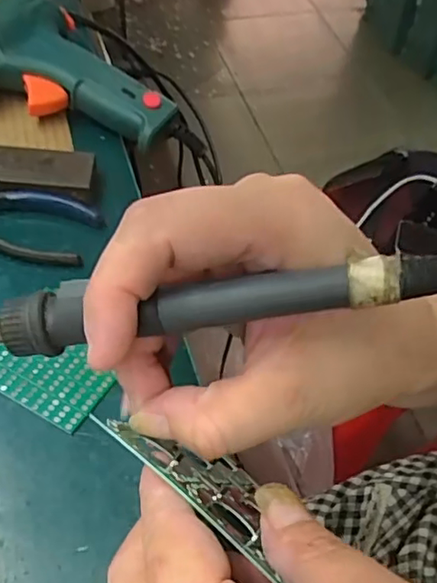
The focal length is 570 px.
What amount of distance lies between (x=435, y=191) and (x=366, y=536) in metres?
0.548

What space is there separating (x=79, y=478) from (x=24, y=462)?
29 millimetres

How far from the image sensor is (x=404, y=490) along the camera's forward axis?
34.0cm

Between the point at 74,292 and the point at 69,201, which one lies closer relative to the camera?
the point at 74,292

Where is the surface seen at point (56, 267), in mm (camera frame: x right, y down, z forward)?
(-97, -10, 348)

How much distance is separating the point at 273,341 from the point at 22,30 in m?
0.338

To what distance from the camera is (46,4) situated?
0.437m

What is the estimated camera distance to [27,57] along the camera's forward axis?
419mm

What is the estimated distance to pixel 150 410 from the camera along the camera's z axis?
0.586 feet

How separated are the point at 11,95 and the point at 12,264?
14.7 centimetres

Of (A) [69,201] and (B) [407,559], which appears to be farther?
(A) [69,201]

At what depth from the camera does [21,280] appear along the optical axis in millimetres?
339

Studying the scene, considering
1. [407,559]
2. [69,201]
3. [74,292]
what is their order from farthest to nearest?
[69,201]
[407,559]
[74,292]

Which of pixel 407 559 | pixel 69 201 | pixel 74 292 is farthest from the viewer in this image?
pixel 69 201

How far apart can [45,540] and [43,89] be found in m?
0.296

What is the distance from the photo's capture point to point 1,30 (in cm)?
41.9

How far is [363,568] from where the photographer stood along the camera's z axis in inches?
4.95

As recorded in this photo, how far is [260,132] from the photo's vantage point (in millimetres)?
1896

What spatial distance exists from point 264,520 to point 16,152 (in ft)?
1.006

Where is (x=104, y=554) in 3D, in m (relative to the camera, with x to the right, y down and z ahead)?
(-0.052, 0.118, 0.236)

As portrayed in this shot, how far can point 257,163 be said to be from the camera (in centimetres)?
185.0

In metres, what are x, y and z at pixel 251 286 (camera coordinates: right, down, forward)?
(0.009, 0.001, 0.170)
